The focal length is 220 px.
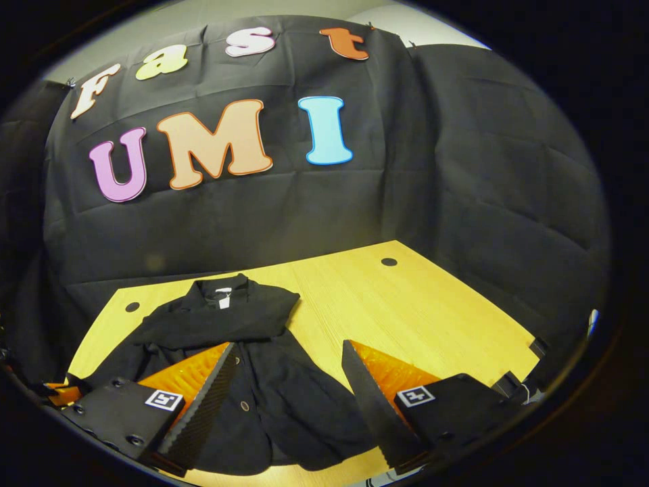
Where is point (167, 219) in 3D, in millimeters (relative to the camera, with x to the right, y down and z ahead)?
(-531, -111, 626)

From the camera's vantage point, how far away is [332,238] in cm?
81.7

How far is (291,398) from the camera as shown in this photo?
25.7 cm

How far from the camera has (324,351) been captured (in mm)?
371

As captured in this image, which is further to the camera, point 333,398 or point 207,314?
point 207,314

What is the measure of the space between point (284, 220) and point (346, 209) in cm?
22.7

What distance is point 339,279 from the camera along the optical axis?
2.047 feet

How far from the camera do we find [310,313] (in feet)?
1.578

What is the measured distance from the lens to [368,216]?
831 mm

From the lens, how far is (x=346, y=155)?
73.6cm

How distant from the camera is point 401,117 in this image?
0.734 meters

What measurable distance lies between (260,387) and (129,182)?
833 millimetres

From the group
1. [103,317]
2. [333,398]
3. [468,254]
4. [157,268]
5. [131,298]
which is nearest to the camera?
[333,398]

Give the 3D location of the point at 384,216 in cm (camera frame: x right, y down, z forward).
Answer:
(23.8, -12.5, 85.3)

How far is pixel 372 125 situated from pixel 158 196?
2.677 ft

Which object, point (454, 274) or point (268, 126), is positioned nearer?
point (268, 126)

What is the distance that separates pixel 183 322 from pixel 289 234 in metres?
0.483

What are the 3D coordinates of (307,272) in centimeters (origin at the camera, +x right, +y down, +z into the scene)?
(-5.0, 9.8, 66.1)

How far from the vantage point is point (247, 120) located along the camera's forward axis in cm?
59.4

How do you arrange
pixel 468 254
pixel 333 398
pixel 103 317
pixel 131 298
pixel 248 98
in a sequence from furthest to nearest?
pixel 468 254 → pixel 248 98 → pixel 131 298 → pixel 103 317 → pixel 333 398

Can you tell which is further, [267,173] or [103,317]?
[267,173]

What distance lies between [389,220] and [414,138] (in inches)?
16.54

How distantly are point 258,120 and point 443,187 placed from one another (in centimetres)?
82.1
